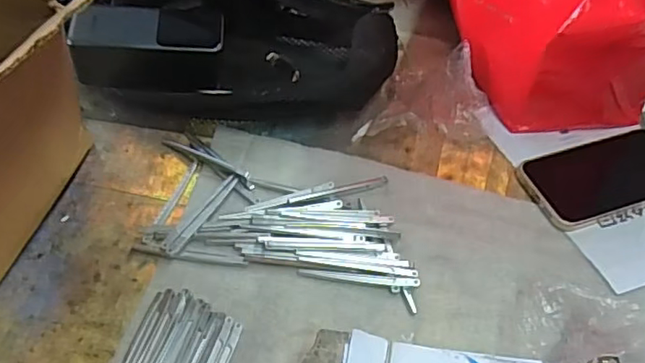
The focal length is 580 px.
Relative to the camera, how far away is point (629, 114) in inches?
21.95

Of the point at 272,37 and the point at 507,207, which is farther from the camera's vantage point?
the point at 272,37

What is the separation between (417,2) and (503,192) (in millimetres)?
246

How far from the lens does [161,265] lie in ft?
1.386

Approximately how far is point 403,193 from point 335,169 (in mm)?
60

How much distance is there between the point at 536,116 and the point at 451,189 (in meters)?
0.114

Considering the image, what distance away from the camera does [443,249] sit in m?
0.453

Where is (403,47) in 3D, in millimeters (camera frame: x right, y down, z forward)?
(78, -128, 583)

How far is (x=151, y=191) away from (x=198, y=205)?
0.147 ft

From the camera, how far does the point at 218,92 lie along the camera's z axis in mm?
532

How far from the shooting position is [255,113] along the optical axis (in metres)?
0.524

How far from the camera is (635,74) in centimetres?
52.4

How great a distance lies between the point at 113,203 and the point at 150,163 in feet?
0.158

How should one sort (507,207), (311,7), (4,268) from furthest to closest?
(311,7) → (507,207) → (4,268)

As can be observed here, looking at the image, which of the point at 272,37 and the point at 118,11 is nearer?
the point at 118,11

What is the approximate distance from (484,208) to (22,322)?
0.361 meters

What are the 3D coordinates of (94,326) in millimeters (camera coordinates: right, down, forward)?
(-158, 100, 386)

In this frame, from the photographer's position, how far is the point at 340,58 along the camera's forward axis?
1.833 ft

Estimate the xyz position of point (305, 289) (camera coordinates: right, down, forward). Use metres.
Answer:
(-0.013, 0.080, 0.420)

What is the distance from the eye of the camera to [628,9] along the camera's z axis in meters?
0.440

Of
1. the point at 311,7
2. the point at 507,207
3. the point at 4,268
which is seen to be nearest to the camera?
the point at 4,268

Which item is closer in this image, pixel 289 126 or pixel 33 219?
pixel 33 219

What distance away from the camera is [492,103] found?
553mm
